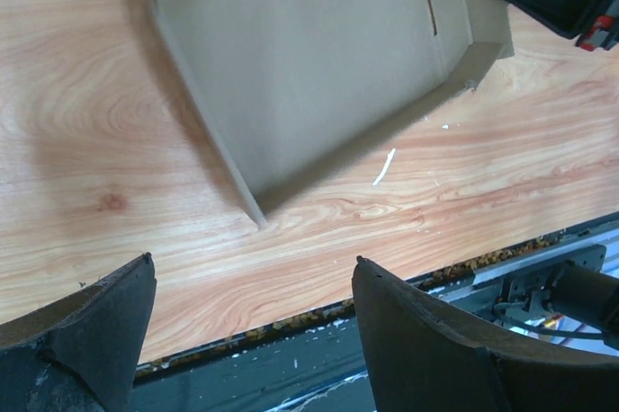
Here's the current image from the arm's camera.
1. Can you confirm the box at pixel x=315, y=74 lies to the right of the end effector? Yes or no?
yes
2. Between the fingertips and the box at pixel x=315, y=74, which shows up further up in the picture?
the box at pixel x=315, y=74
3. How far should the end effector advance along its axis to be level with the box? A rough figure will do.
0.16 m
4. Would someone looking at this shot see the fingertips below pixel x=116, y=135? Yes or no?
yes
